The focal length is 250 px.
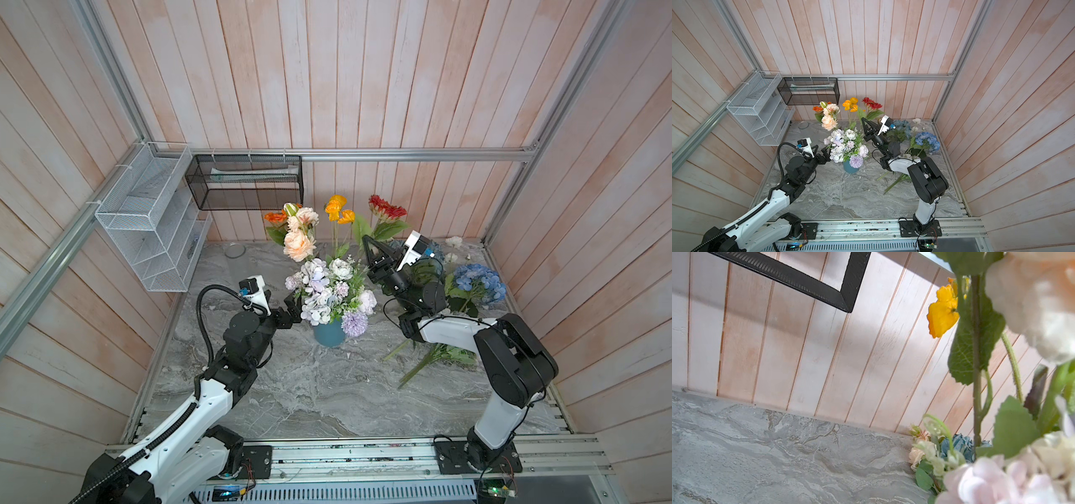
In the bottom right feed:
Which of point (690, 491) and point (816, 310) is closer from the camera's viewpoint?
point (690, 491)

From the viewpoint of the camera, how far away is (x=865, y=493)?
0.425 meters

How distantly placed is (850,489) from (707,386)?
34.7 centimetres

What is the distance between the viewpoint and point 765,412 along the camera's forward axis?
0.501 meters

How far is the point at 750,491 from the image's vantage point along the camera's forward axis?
1.139 feet

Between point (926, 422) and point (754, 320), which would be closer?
point (754, 320)

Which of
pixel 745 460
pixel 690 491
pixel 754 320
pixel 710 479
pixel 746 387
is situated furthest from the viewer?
pixel 746 387

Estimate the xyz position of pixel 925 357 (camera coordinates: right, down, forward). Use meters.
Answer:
(0.125, -0.042, 0.602)

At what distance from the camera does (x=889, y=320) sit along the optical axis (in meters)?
0.544

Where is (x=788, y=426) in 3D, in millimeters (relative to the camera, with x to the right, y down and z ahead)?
(-170, 94, 493)

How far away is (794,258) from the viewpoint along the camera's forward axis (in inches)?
18.00

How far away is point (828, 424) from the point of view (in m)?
0.551

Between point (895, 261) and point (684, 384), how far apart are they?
463 mm

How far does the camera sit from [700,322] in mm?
462

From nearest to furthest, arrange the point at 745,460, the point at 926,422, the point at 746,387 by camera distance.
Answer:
1. the point at 745,460
2. the point at 746,387
3. the point at 926,422

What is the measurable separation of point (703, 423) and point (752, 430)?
76mm

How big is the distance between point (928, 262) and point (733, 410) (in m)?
0.460

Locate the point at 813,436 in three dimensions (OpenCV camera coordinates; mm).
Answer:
(-123, 115, 495)

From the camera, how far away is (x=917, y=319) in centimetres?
55.8

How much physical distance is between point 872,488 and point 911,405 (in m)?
0.265

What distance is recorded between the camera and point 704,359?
48.6 cm

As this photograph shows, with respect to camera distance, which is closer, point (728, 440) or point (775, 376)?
point (728, 440)

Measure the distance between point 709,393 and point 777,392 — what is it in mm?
129
